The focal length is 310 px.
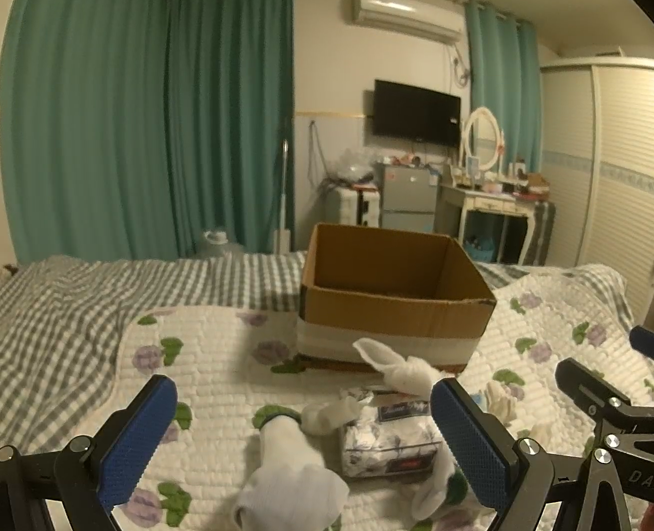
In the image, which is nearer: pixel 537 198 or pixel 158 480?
pixel 158 480

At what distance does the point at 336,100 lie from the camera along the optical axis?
1.972 meters

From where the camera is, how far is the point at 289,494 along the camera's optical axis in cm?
16.4

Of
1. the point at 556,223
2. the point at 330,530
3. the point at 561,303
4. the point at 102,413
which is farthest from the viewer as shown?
the point at 556,223

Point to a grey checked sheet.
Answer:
(28, 316)

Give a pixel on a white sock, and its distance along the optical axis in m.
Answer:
(291, 486), 0.171 m

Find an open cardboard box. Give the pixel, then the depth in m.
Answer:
(397, 300), 0.289 m

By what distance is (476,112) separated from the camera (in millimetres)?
2046

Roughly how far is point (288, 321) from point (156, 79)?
2.009m

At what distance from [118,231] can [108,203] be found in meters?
0.168

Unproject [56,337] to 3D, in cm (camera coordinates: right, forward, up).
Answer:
(-33.5, 26.7, -8.2)

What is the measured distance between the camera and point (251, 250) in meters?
2.292

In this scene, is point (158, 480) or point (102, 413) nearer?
point (158, 480)

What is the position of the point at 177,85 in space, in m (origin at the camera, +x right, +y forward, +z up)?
(-0.999, 1.709, 1.290)

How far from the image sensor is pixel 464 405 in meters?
0.082

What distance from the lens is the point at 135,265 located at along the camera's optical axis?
0.559m

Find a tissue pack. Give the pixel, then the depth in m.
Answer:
(386,444), 0.213 m

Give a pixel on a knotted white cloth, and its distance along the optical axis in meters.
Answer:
(398, 365), 0.254 meters

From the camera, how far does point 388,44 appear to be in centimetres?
185.0

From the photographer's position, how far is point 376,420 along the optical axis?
0.232 meters

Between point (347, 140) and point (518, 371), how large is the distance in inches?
79.24

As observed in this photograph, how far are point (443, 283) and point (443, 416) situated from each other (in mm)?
394
